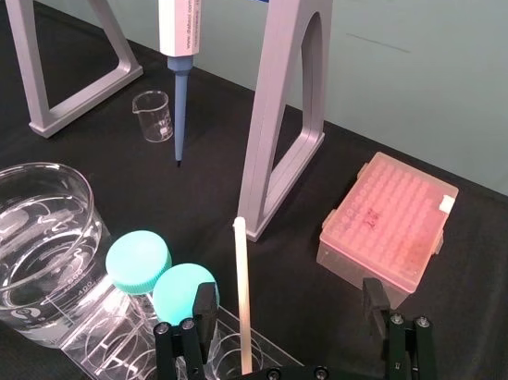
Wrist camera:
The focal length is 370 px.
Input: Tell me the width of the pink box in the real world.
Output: The pink box: about 3.2 in.
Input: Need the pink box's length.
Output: Approximately 4.9 in.
